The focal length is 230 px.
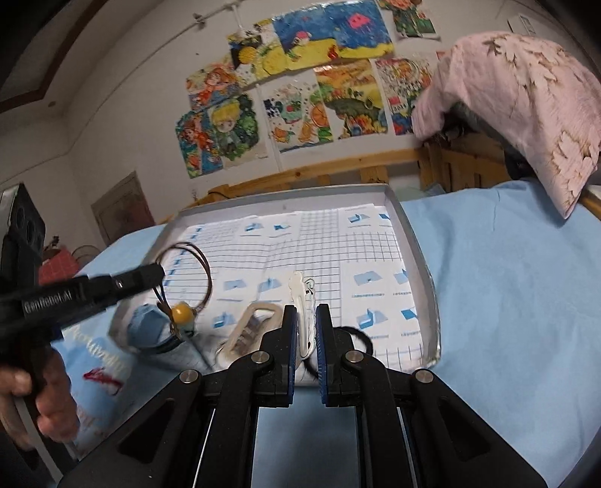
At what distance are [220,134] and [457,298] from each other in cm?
121.1

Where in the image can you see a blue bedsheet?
[507,300]

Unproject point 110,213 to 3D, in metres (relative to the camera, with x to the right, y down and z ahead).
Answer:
(-1.665, -0.354, 1.477)

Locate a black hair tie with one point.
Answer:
(359, 334)

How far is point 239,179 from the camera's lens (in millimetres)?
1133

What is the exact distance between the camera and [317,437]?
122 mm

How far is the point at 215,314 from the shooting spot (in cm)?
22.9

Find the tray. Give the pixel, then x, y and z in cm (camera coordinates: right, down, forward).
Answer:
[411,240], at (11.3, -1.3, 22.1)

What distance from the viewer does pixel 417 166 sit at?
0.893 meters

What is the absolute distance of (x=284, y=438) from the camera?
0.124 m

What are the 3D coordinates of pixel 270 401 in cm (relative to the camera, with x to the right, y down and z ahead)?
(-1.1, 4.8, 6.4)

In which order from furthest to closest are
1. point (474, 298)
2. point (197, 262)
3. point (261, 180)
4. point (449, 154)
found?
point (261, 180) > point (449, 154) > point (197, 262) > point (474, 298)

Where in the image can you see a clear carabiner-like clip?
(252, 330)

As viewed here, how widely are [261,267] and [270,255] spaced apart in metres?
0.020

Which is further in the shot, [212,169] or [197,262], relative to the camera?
[212,169]

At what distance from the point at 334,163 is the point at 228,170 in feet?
1.808

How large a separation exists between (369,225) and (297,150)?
0.854 m

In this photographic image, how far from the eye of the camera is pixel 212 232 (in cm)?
34.1

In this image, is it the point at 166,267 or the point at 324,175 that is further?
the point at 324,175

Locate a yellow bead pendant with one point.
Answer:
(181, 312)

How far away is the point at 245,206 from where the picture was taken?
348 millimetres

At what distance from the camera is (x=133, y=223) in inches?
57.77

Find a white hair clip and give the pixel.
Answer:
[302,300]
